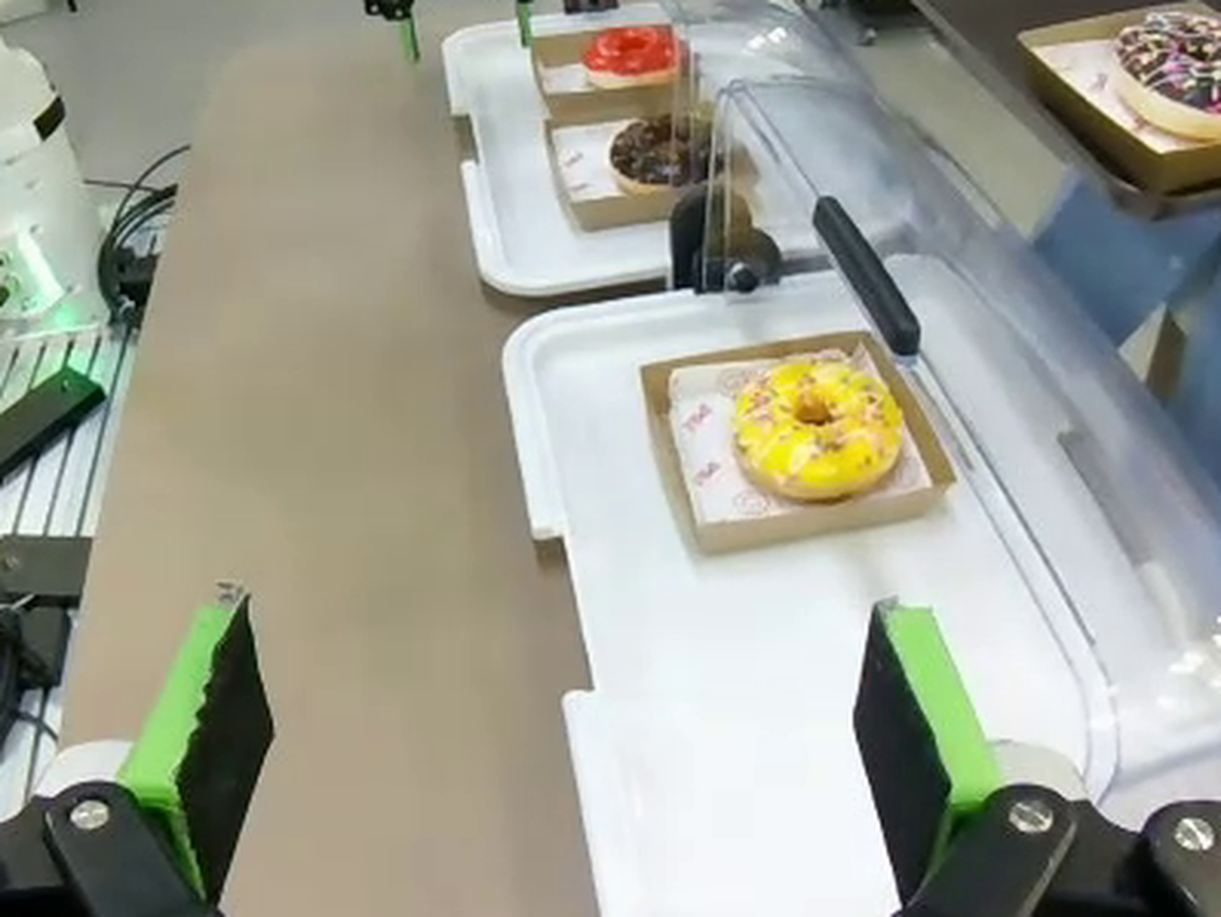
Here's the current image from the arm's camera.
Image-space vertical direction needed to move the white plastic display tray near (725, 795) onto the yellow donut near (820, 427): up or down?
[A] up [B] down
Answer: [A]
For the white plastic display tray near (725, 795) to reach the shallow brown cardboard tray near (866, 510), which vertical direction in the image does it need to move?
[A] down [B] up
Answer: [B]
Identify the direction, left or right, in which the shallow brown cardboard tray near (866, 510) must move to be horizontally centred in the picture.
[A] left [B] right
Answer: [A]
Does the yellow donut near (820, 427) span more than 5 inches in width?
[A] No [B] Yes
Answer: [A]
The white plastic display tray near (725, 795) remains still. In the picture, must the cardboard box near (765, 519) travel down or up to get to it?
[A] up [B] down
Answer: [B]
Give the horizontal direction the yellow donut near (820, 427) has to move in to be centred in the image.
[A] left [B] right
Answer: [A]
